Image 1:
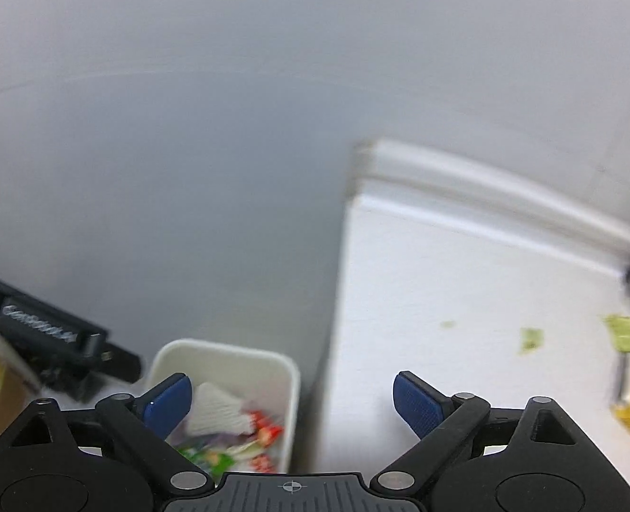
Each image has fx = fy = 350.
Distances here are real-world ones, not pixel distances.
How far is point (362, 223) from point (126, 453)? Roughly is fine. 10 inches
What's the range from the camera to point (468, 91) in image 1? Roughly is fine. 9 inches
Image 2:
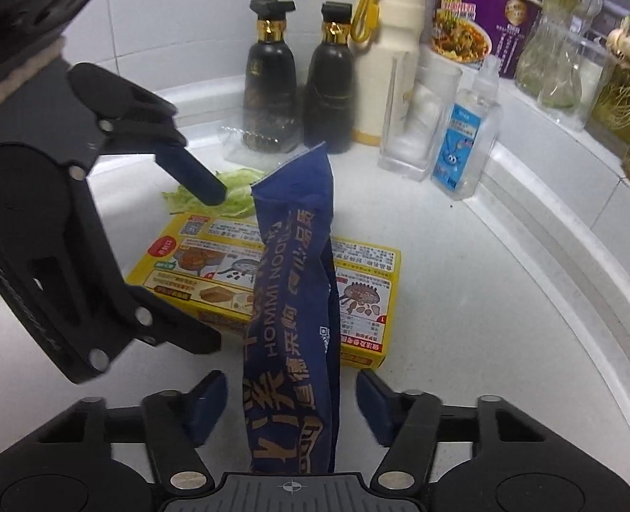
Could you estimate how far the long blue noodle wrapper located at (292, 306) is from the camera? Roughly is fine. 5 inches
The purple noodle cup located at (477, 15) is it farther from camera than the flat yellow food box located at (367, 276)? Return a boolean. true
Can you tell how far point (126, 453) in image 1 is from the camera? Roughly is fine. 2 inches
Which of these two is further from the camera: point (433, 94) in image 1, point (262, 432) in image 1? point (262, 432) in image 1
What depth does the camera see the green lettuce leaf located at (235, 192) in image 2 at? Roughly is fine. 11 inches
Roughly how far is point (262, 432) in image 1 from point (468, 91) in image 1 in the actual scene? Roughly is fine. 19 inches
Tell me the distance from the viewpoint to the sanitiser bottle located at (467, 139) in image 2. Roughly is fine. 11 inches
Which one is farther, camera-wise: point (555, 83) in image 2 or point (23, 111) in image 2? point (555, 83) in image 2
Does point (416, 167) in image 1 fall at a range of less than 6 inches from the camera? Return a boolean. false
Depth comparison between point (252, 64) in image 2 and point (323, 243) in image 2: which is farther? point (252, 64) in image 2
